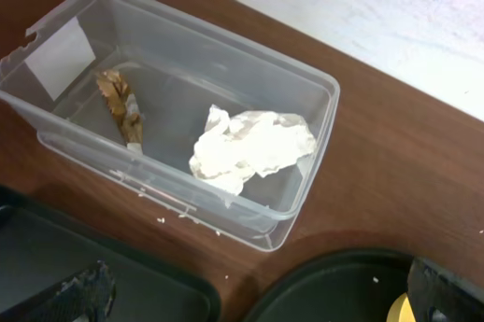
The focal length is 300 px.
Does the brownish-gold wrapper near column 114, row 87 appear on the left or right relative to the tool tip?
In the photo, the brownish-gold wrapper near column 114, row 87 is found to the left of the gripper.
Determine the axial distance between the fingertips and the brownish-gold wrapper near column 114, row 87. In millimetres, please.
The forward distance from the fingertips along the gripper's pointing direction to the brownish-gold wrapper near column 114, row 87 is 323 mm.
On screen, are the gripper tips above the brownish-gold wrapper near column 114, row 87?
No.
